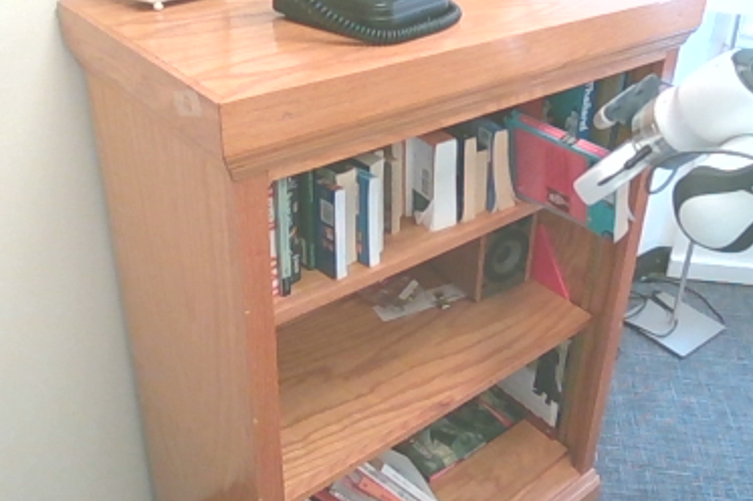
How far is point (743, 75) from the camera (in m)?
0.825
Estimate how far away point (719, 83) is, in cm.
83.7
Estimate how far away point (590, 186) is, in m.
0.976
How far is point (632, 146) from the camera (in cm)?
96.9
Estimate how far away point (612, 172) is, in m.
0.935
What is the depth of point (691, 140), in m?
0.904
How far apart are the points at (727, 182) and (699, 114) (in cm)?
9.2
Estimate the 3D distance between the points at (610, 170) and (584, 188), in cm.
4.7
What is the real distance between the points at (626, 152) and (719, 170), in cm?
14.0
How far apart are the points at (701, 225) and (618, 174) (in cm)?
13.3
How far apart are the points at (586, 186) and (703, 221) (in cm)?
17.3
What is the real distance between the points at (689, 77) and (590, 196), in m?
0.188
